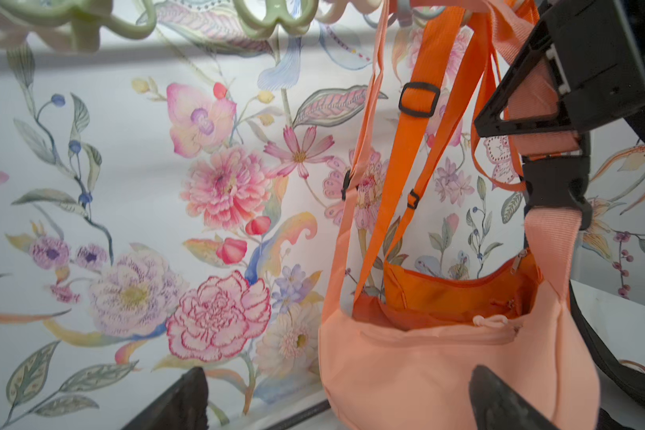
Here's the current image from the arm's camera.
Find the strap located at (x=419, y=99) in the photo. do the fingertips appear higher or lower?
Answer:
lower
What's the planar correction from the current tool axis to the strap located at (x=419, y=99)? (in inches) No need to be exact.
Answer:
3in to the right; 3in up
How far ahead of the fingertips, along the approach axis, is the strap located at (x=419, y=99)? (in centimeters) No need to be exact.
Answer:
24cm
